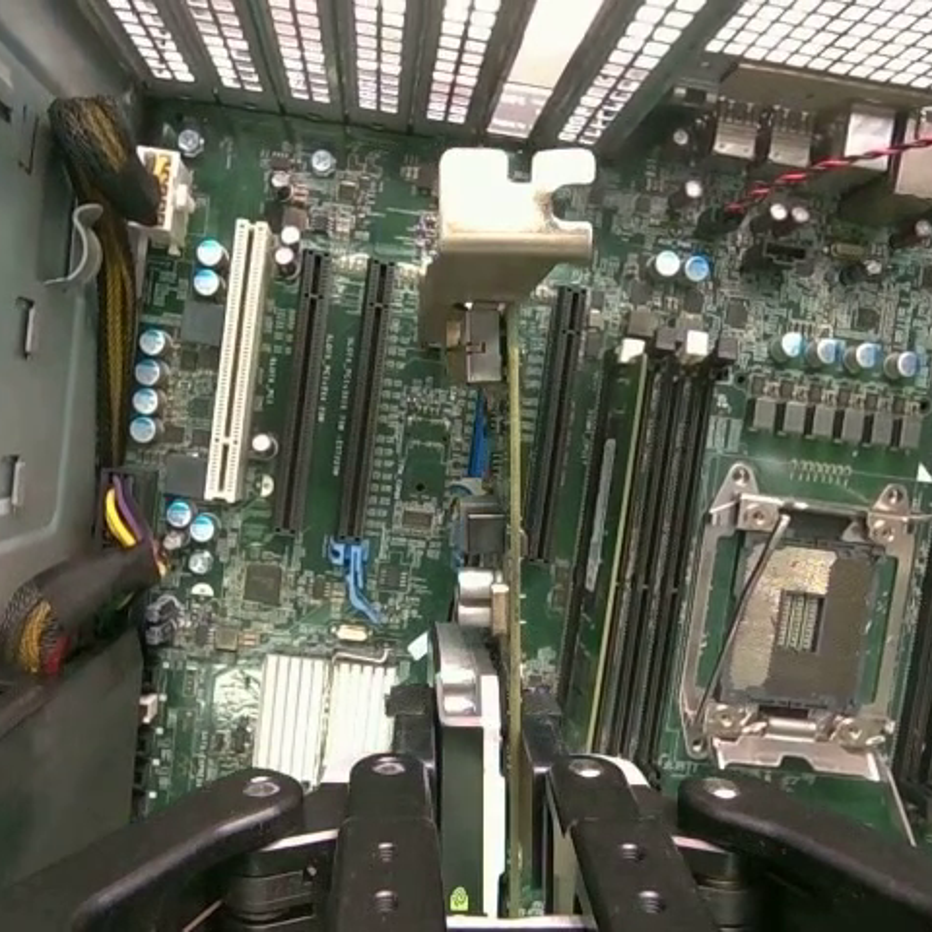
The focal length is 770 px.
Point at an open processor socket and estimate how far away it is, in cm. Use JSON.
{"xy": [798, 622], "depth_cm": 26.3}
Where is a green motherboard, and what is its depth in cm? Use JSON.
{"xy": [410, 466], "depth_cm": 25.1}
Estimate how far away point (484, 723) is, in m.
0.13
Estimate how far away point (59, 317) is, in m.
0.20
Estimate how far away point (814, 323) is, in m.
0.26
